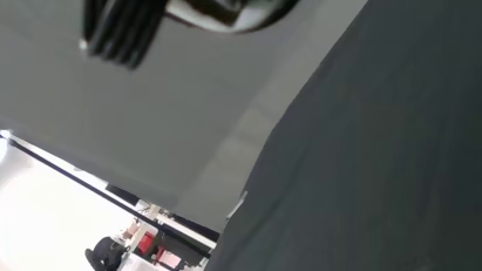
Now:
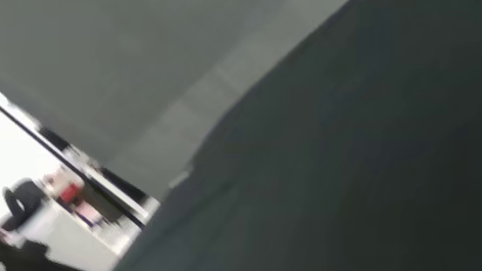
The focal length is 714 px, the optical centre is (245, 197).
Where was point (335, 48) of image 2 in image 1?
[360, 53]
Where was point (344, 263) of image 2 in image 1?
[381, 254]
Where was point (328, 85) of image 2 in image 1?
[357, 89]
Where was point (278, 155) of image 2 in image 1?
[318, 165]
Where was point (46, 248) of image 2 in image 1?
out of view
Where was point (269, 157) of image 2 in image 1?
[310, 169]
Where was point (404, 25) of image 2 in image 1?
[417, 17]
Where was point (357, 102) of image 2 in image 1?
[382, 100]
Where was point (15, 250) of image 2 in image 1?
out of view
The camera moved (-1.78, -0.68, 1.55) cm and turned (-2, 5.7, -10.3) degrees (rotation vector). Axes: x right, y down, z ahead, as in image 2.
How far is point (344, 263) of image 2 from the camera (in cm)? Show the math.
Same point in image 1: (381, 254)
Lens distortion: small
With the camera's turn undone = (381, 254) rotated by (2, -5.7, 10.3) degrees = (299, 245)
Disparity in x = 299 - 344 = -45 px
Pixels from centre = 299 - 245 = 54 px
Depth = (focal length * move right - pixels from centre * move ahead) / disparity = (714 * (-1.78) - 54 * 1.55) / (-45) = (-1270.92 - 83.7) / (-45) = -1354.62 / (-45) = 30.1 cm
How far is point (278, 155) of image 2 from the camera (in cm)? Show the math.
Same point in image 1: (318, 165)
Lens distortion: small
With the camera's turn undone = (318, 165) rotated by (2, -5.7, 10.3) degrees = (254, 148)
Disparity in x = 254 - 278 = -24 px
Pixels from centre = 254 - 245 = 9 px
Depth = (focal length * move right - pixels from centre * move ahead) / disparity = (714 * (-1.78) - 9 * 1.55) / (-24) = (-1270.92 - 13.95) / (-24) = -1284.87 / (-24) = 53.5 cm
